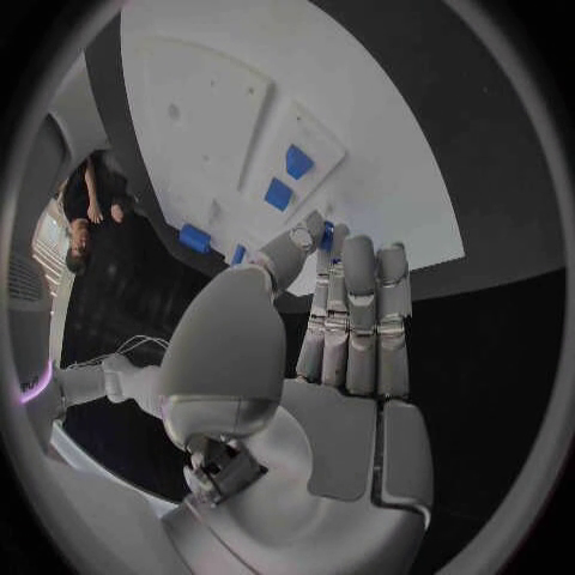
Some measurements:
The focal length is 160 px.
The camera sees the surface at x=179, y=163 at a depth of 0.143 m.
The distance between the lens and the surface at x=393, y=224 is 0.141 m.
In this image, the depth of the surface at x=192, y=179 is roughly 0.163 m.
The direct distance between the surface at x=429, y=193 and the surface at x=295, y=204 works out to 0.125 m.
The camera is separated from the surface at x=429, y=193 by 0.098 m.
